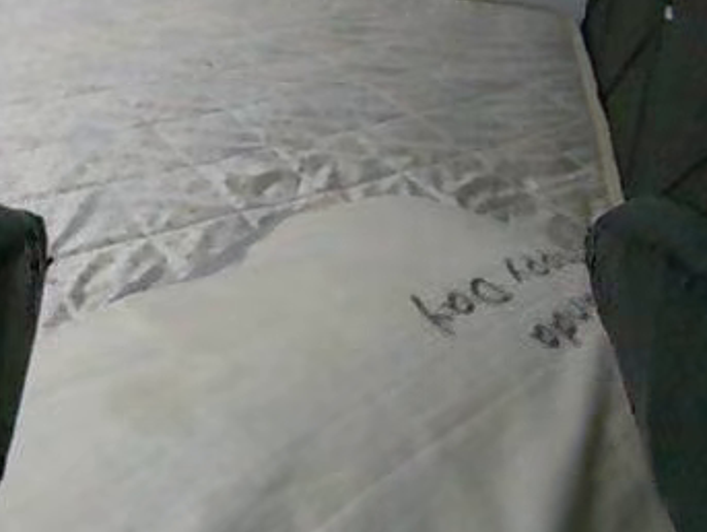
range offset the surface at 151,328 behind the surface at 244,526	9 centimeters
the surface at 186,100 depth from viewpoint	91 centimeters
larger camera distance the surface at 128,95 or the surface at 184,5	The surface at 184,5
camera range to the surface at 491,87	102 centimeters
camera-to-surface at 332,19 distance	113 centimeters
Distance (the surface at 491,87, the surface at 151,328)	70 centimeters
